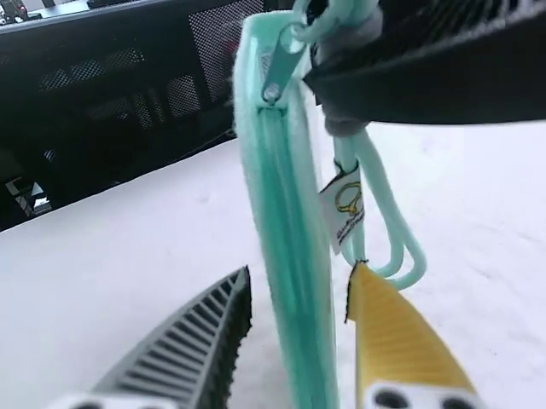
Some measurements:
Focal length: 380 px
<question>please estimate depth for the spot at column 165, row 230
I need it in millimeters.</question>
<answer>About 416mm from the camera.</answer>
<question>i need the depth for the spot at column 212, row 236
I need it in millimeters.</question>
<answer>Estimated at 397mm.</answer>
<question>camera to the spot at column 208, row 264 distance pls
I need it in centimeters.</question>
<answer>About 36.5cm.</answer>
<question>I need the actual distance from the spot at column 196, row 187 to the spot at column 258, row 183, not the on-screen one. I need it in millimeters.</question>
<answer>Roughly 372mm.</answer>
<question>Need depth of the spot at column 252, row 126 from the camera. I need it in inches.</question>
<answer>It's 4.5in away.</answer>
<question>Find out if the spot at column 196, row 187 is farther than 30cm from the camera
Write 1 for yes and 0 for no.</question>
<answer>1</answer>
